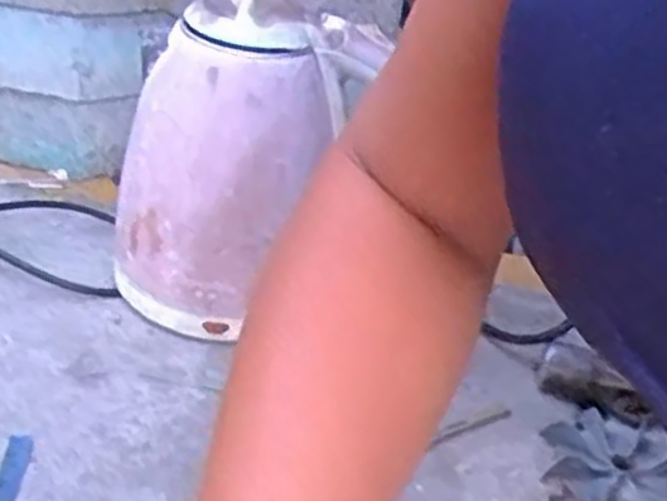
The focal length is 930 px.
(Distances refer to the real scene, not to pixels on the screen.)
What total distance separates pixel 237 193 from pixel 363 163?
0.838 feet

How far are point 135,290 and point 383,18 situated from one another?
30.3cm

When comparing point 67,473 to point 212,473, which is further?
point 67,473

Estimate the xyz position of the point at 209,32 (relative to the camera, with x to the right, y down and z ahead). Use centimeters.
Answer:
(-7.8, -13.7, 57.4)

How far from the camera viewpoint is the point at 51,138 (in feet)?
2.597

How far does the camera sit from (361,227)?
33.2 centimetres

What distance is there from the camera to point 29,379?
57.9cm

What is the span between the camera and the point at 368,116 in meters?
0.339

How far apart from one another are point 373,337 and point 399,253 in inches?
1.23

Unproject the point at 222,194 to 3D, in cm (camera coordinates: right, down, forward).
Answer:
(-7.1, -3.5, 58.4)

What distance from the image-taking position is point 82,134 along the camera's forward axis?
792 millimetres

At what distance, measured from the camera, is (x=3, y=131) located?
79.2cm

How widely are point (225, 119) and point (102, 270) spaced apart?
193 mm

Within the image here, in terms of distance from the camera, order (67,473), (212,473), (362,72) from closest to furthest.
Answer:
1. (212,473)
2. (67,473)
3. (362,72)

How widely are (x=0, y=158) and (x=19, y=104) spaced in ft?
0.230

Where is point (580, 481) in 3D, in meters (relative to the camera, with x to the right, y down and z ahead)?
(0.145, 0.136, 0.570)

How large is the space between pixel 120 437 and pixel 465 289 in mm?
287

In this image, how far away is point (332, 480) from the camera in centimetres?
29.4

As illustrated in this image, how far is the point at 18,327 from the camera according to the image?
61.7cm

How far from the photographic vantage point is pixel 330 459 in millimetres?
296

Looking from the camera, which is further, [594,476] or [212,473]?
[594,476]

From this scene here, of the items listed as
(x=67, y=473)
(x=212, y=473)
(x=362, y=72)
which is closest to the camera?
(x=212, y=473)
